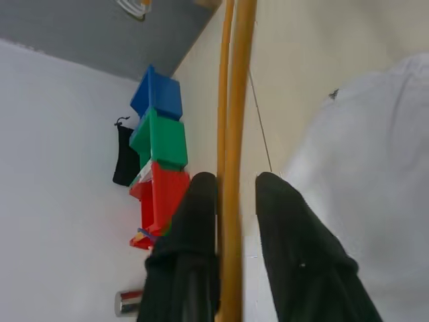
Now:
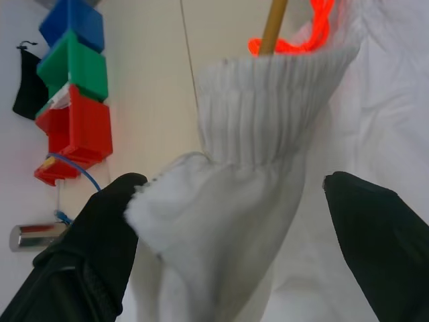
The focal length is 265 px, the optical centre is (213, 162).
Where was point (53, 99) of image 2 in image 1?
[140, 174]
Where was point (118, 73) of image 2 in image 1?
[195, 140]
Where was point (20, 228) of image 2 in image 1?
[120, 295]
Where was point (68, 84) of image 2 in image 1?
[150, 161]
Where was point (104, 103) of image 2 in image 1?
[185, 170]
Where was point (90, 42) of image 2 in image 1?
[169, 112]
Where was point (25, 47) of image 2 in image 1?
[121, 123]
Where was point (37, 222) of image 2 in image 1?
[135, 286]
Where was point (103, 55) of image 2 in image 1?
[181, 121]
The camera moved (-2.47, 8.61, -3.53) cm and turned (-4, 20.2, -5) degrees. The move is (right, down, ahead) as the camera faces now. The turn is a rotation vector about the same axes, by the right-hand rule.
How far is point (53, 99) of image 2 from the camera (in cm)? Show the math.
Match in image 1: (140, 174)
Lens distortion: small
With the camera's turn undone = (140, 174) rotated by (4, -20.2, 5) degrees = (23, 144)
Shift in y = 144 - 99 = 45 px
Pixels from centre = 144 - 162 = -18 px
Depth = (focal length × move down - pixels from centre × move ahead) / shift = (265 × 8.61 - (-18) × (-3.53)) / 45 = (2281.65 - 63.54) / 45 = 2218.11 / 45 = 49.3 cm
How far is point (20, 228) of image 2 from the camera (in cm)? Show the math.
Match in image 1: (120, 295)
Lens distortion: small
With the camera's turn undone = (120, 295) rotated by (4, -20.2, 5) degrees = (-13, 285)
Shift in y = 285 - 228 = 57 px
Pixels from centre = 285 - 162 = 123 px
Depth = (focal length × move down - pixels from centre × move ahead) / shift = (265 × 8.61 - 123 × (-3.53)) / 57 = (2281.65 - (-434.19)) / 57 = 2715.84 / 57 = 47.6 cm
